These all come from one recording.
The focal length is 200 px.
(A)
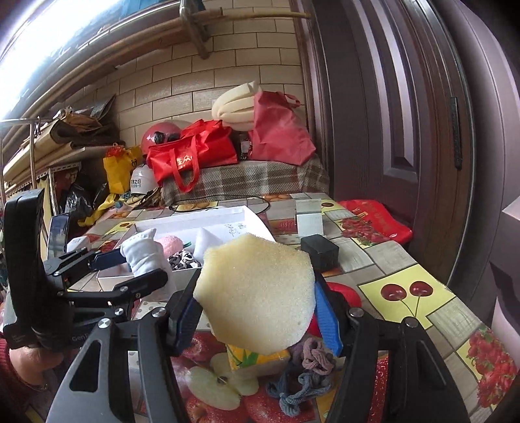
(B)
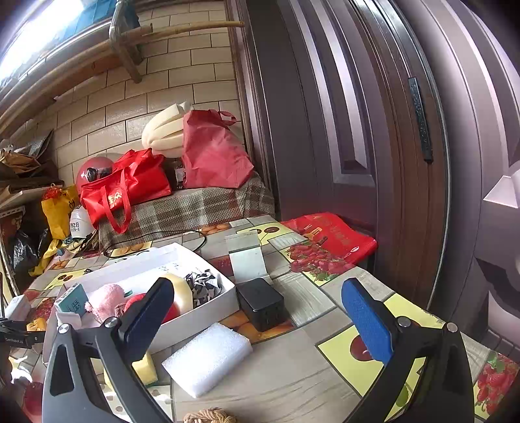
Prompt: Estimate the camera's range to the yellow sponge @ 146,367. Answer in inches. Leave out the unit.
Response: 5.4

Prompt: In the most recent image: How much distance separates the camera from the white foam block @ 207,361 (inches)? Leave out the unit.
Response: 6.0

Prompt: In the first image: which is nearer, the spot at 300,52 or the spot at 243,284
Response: spot at 243,284

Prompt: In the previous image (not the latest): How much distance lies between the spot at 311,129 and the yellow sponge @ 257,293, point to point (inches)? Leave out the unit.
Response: 38.4

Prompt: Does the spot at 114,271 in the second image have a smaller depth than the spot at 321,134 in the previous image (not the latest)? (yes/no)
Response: yes

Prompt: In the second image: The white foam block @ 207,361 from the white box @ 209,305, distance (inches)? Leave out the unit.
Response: 2.9

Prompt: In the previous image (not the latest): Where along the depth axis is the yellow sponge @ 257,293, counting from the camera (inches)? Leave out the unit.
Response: 3.7

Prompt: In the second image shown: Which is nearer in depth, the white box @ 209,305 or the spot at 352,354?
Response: spot at 352,354

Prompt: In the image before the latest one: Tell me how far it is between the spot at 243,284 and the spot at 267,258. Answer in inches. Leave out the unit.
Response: 0.7

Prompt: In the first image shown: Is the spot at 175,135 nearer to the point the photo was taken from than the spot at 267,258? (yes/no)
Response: no

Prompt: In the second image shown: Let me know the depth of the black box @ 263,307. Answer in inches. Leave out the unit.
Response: 8.1

